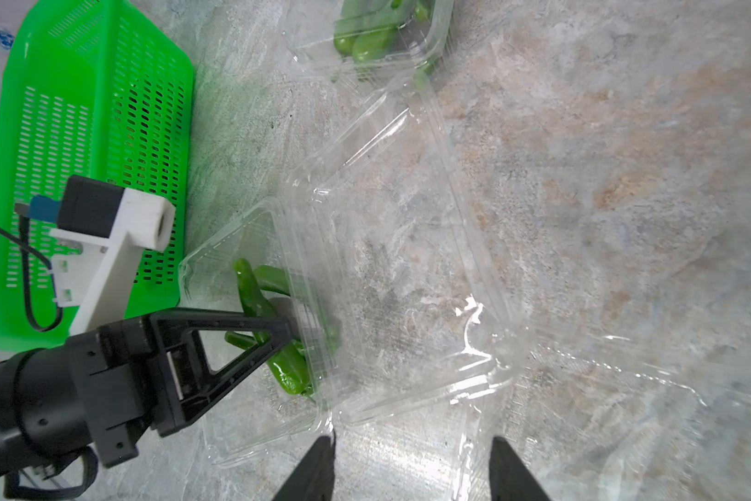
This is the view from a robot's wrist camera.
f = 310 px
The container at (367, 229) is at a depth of 269mm.
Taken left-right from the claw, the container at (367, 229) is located 45mm left.
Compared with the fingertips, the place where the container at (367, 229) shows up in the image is higher.
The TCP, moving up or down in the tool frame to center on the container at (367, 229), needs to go 2mm up.
